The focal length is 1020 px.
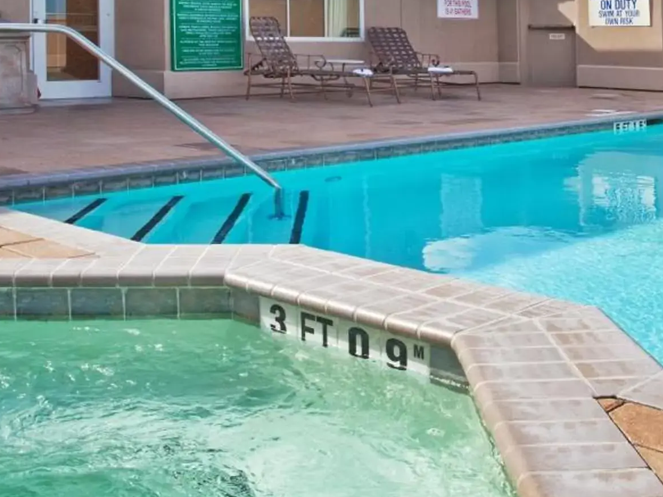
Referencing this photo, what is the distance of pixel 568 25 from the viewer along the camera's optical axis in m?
14.2

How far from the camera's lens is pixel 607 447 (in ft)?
6.92

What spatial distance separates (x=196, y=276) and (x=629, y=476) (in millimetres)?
2130

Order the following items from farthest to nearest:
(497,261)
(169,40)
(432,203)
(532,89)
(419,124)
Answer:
1. (532,89)
2. (169,40)
3. (419,124)
4. (432,203)
5. (497,261)

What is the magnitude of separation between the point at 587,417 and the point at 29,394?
5.90ft

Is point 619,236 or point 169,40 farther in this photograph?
point 169,40

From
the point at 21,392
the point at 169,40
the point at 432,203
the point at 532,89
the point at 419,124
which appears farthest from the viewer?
the point at 532,89

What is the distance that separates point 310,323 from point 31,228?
5.75 ft

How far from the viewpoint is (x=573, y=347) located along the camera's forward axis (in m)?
2.78

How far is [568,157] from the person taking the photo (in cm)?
821

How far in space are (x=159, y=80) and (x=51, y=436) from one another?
8981 mm

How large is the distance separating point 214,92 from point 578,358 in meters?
9.84

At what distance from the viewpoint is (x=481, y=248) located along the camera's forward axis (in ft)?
17.4

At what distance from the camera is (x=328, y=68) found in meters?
11.9

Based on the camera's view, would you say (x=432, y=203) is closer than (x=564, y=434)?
No

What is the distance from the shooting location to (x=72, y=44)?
11698 millimetres

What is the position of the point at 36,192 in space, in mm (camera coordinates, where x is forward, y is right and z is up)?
(5873, -1632, 324)

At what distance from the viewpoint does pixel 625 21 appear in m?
13.3

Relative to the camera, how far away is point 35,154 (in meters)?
7.01

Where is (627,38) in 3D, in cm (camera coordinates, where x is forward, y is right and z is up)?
(1330, 400, 285)

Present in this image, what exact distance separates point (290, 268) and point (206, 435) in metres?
1.00

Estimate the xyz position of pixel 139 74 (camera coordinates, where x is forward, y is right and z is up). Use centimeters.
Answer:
(1142, -210, 194)
